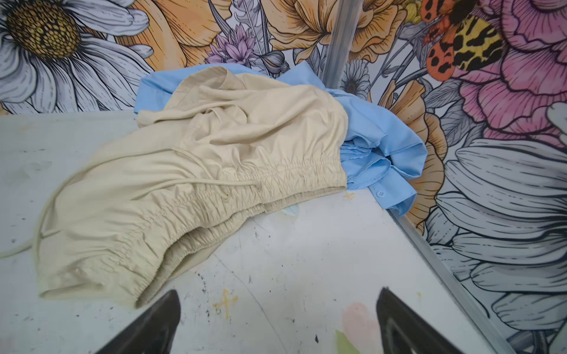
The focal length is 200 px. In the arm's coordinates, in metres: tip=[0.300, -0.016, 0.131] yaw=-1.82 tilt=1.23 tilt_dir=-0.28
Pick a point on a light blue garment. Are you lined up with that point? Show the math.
Light blue garment: pixel (382, 149)
Spot straight below the gripper: (266, 343)
Gap right in the image ~ 0.184 m
Gap up in the image ~ 0.237 m
Image right, in the arm's axes = (cos(yaw), sin(yaw)) = (cos(-1.82), sin(-1.82)) = (-0.247, -0.969)
Image up, in the arm's axes = (-sin(yaw), cos(yaw)) = (0.969, -0.247)
Move = gap right * image right + gap up * image up = 0.184 * (-0.247, -0.969) + 0.237 * (0.969, -0.247) = (0.184, -0.237) m
Goal = tip + move = (0.300, -0.016) + (0.184, -0.237) = (0.484, -0.253) m
Distance to move = sqrt(0.184**2 + (-0.237)**2) = 0.300 m
Lined up (within 0.02 m)? 0.300 >= 0.02, so no
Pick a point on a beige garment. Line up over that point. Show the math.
Beige garment: pixel (235, 154)
Spot straight below the gripper: (266, 343)
Gap right in the image ~ -0.048 m
Gap up in the image ~ 0.175 m
Image right, in the arm's axes = (cos(yaw), sin(yaw)) = (cos(-1.82), sin(-1.82)) = (-0.247, -0.969)
Image up, in the arm's axes = (-sin(yaw), cos(yaw)) = (0.969, -0.247)
Move = gap right * image right + gap up * image up = -0.048 * (-0.247, -0.969) + 0.175 * (0.969, -0.247) = (0.181, 0.003) m
Goal = tip + move = (0.300, -0.016) + (0.181, 0.003) = (0.481, -0.013) m
Distance to move = sqrt(0.181**2 + 0.003**2) = 0.181 m
Already lined up (within 0.02 m)? 0.181 >= 0.02, so no
